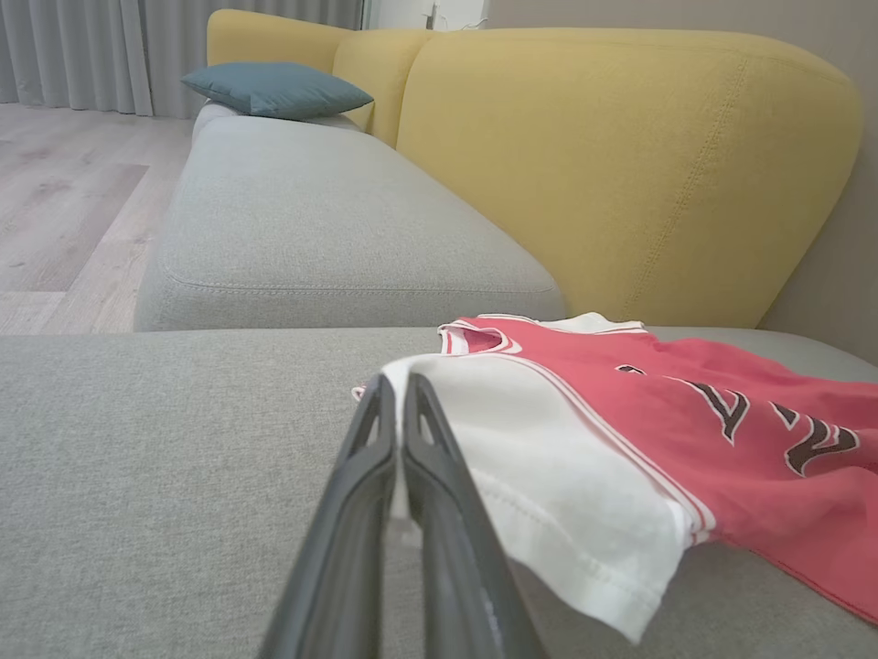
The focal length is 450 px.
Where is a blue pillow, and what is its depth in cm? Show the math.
Location: (281, 90)
Edge pixels: (196, 91), (362, 91)
Size in pixels = 362 - 196 = 166 px
True size ≈ 55.6 cm
Depth = focal length × true size / size in pixels = 450 × 55.6 / 166 = 150.7 cm
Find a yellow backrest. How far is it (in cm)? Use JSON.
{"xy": [647, 147], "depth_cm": 55.8}
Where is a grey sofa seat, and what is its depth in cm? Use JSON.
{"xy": [69, 479], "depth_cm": 20.4}
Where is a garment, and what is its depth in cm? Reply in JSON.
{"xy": [797, 491], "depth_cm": 19.4}
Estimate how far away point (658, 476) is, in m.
0.155
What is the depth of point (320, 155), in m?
0.943
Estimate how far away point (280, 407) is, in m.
0.266
